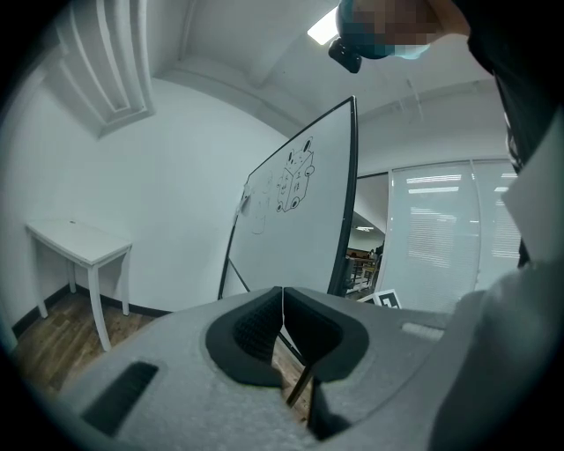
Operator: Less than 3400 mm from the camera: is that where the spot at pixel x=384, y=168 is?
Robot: Yep
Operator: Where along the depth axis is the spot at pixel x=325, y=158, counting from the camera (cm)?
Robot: About 41.0 cm from the camera.
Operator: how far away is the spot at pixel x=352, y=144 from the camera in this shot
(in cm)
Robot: Approximately 32.0 cm.
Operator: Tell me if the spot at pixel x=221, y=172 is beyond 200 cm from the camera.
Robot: Nope
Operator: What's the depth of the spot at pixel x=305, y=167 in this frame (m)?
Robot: Roughly 0.505 m from the viewpoint.
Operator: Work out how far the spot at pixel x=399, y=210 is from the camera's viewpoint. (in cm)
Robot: It's roughly 138.5 cm from the lens.
